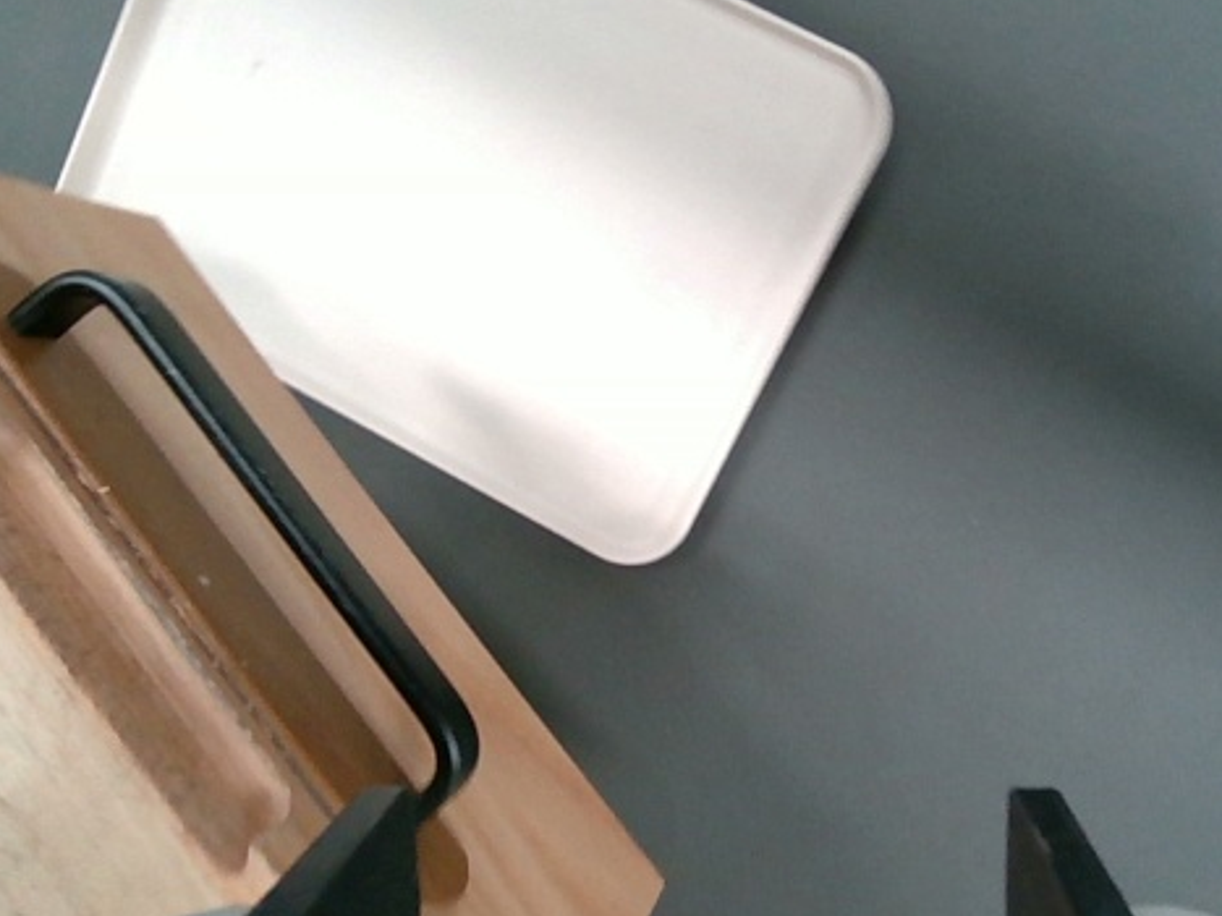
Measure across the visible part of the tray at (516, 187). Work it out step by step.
Real size ≈ 38.3 cm
Opposite edges: (130, 0), (787, 337)
Size in the image = √((787 - 130)² + (337 - 0)²) = 738 px
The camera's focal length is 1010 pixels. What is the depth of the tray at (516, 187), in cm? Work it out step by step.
Depth = focal length × real size / size in the image = 1010 × 38.3 / 738 = 52.4 cm
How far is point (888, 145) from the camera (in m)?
0.478
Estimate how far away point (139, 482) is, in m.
0.250
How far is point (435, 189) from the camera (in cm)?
50.6
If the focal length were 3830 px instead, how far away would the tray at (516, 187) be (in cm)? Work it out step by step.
Depth = focal length × real size / size in the image = 3830 × 38.3 / 738 = 198.8 cm
